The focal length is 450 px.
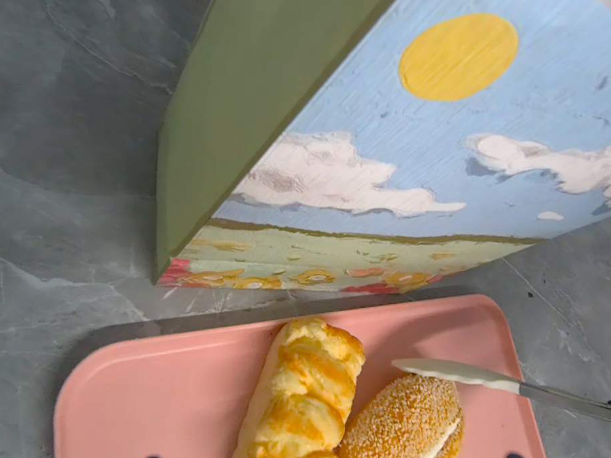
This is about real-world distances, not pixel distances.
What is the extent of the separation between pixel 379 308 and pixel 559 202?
0.183 meters

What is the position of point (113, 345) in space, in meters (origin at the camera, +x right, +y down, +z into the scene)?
(-0.108, 0.062, 0.265)

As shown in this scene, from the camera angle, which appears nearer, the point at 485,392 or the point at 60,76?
the point at 60,76

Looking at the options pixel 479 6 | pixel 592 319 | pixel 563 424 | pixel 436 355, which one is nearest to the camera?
pixel 479 6

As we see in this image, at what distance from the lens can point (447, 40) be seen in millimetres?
104

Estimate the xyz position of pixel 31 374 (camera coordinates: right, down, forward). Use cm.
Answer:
(-14.6, 7.3, 25.5)

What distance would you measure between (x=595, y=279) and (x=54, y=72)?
62.4cm

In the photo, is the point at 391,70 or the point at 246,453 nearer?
the point at 391,70

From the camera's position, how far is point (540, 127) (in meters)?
0.142

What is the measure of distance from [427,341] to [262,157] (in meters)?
0.289

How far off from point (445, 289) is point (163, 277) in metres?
0.264

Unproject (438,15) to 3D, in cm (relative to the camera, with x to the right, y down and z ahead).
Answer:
(3.0, -4.4, 9.7)

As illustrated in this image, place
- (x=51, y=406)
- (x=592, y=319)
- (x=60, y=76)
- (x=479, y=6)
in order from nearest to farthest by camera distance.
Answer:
1. (x=479, y=6)
2. (x=51, y=406)
3. (x=60, y=76)
4. (x=592, y=319)

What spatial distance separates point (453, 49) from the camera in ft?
0.351

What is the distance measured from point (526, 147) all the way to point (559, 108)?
0.023 m

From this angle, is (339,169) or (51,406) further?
(51,406)

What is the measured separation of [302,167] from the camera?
0.523ft

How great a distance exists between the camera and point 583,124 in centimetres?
14.1

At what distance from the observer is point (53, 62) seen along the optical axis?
1.036 feet

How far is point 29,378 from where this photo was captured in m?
0.254

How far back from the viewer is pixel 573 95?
0.413ft

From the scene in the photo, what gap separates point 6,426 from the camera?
24.3cm

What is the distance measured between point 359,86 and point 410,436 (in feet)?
0.820
